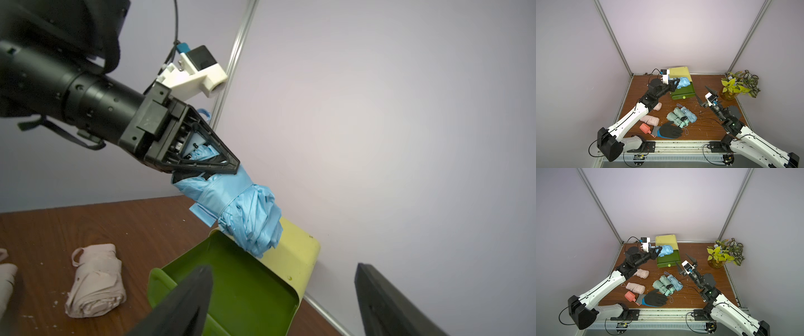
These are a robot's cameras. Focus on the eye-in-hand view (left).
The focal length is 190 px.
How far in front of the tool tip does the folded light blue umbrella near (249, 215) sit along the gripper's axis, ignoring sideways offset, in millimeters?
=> 108
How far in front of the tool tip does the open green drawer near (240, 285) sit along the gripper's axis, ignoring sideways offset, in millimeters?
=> 164
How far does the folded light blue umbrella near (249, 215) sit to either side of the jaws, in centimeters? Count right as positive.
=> -2.8
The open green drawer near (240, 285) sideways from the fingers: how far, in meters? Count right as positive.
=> -0.063
